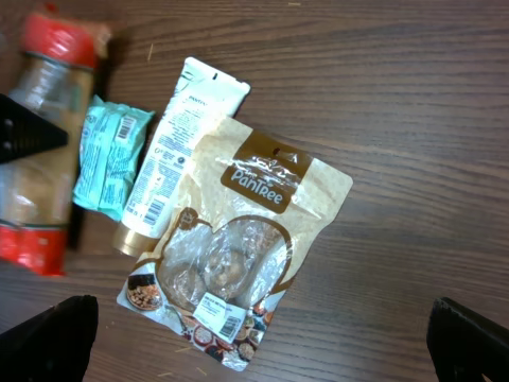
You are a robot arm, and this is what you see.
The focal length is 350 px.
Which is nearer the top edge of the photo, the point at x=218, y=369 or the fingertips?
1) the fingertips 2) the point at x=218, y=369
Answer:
1) the fingertips
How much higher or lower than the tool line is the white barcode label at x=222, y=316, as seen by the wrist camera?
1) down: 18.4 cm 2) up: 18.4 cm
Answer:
1) down: 18.4 cm
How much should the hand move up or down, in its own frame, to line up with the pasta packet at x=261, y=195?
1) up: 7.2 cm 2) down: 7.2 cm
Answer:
2) down: 7.2 cm
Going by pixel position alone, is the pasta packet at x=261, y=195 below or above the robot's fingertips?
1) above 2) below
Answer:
1) above
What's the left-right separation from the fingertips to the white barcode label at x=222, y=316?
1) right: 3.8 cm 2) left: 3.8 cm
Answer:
2) left: 3.8 cm
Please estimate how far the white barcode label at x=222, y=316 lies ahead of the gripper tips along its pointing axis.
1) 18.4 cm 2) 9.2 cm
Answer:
1) 18.4 cm
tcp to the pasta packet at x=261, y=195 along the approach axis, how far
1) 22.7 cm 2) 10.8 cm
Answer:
1) 22.7 cm
